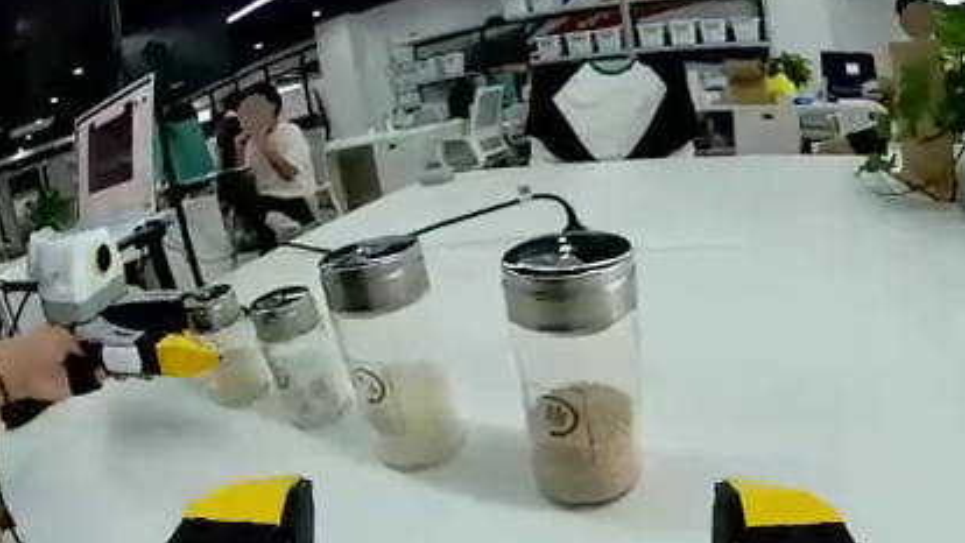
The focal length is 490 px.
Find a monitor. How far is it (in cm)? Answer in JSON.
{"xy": [115, 131], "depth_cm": 65.0}
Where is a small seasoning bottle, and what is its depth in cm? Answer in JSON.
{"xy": [567, 283], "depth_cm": 17.4}
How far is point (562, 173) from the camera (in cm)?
105.3
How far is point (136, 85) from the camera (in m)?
0.621
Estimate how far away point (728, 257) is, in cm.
47.3
